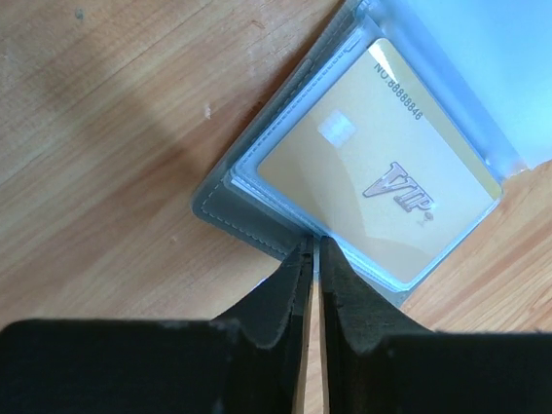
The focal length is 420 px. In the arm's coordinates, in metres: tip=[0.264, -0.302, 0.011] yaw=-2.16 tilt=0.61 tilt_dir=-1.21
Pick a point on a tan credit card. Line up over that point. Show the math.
Tan credit card: at (375, 164)
Going straight down, the gripper lands at: (308, 237)
Offset right in the image: about 0.018 m
Offset up in the image: about 0.030 m
Image right, in the arm's axes = (cos(yaw), sin(yaw)) = (cos(-2.16), sin(-2.16)) = (-0.556, -0.831)
Image up, in the arm's axes = (-sin(yaw), cos(yaw)) = (0.831, -0.556)
Move = offset right * image right + offset up * image up = 0.018 * (-0.556, -0.831) + 0.030 * (0.831, -0.556) = (0.015, -0.032) m
Goal = tip + move = (0.264, -0.302) + (0.015, -0.032) = (0.279, -0.334) m
Length of the move = sqrt(0.015^2 + (-0.032)^2) = 0.035 m
Already lined up (within 0.02 m)? 0.035 >= 0.02, so no
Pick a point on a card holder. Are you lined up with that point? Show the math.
Card holder: at (484, 56)
Going straight down, the gripper lands at: (308, 237)
Offset right in the image: about 0.055 m
Offset up in the image: about 0.063 m
Image right, in the arm's axes = (cos(yaw), sin(yaw)) = (cos(-2.16), sin(-2.16)) = (-0.556, -0.831)
Image up, in the arm's axes = (-sin(yaw), cos(yaw)) = (0.831, -0.556)
Move = offset right * image right + offset up * image up = 0.055 * (-0.556, -0.831) + 0.063 * (0.831, -0.556) = (0.022, -0.081) m
Goal = tip + move = (0.264, -0.302) + (0.022, -0.081) = (0.286, -0.383) m
Length of the move = sqrt(0.022^2 + (-0.081)^2) = 0.084 m
Lined up (within 0.02 m)? 0.084 >= 0.02, so no
